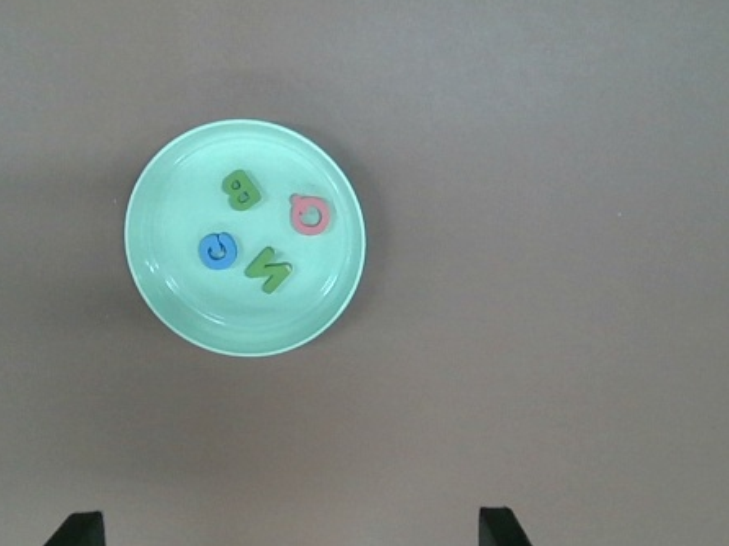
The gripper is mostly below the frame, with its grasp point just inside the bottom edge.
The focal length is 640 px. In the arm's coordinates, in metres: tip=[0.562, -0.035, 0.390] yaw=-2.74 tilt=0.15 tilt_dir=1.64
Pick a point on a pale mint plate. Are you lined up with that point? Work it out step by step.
Pale mint plate: at (175, 288)
Spot straight below the gripper: (339, 243)
Error right in the picture ~ -0.141 m
Error up in the picture ~ -0.038 m
Picture right, in the arm's axes = (cos(yaw), sin(yaw)) = (cos(-2.74), sin(-2.74)) = (-0.920, -0.391)
Picture up, in the arm's axes = (-sin(yaw), cos(yaw)) = (0.391, -0.920)
Move = error right * picture right + error up * picture up = -0.141 * (-0.920, -0.391) + (-0.038) * (0.391, -0.920) = (0.115, 0.090) m
Goal = tip + move = (0.562, -0.035) + (0.115, 0.090) = (0.677, 0.055) m
Length of the move = sqrt(0.115**2 + 0.090**2) = 0.146 m
Lined up (within 0.02 m)? 0.146 >= 0.02, so no
